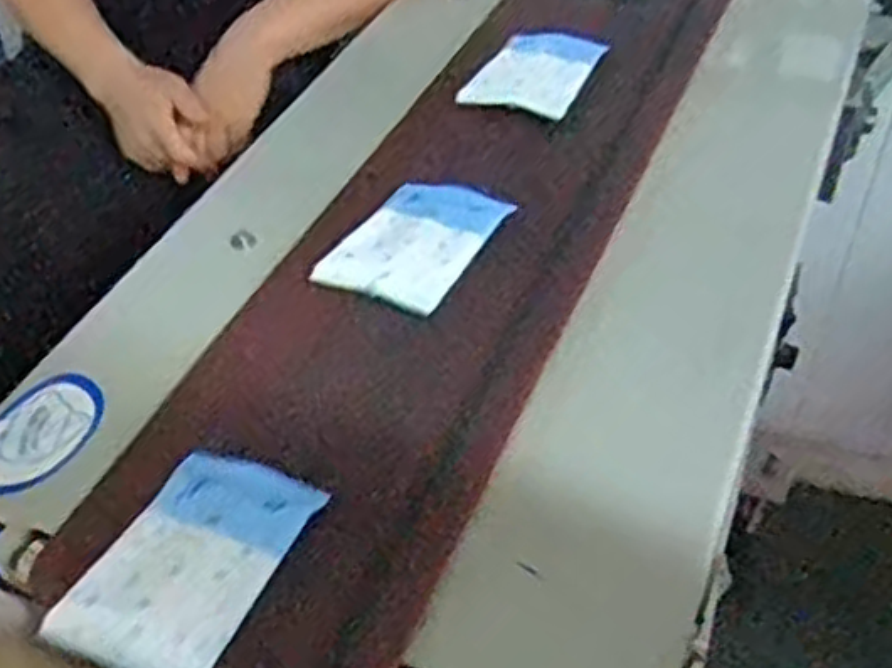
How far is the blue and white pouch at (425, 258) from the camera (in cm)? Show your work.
Opposite edges: (309, 279), (516, 207)
Real size ≈ 14.8 cm
Size in the image = √((516 − 309)² + (279 − 207)²) = 219 px
Focal length ≈ 1060 px
Distance from the camera = focal length × real size ÷ size in the image = 1060 × 14.8 ÷ 219 = 71.6 cm
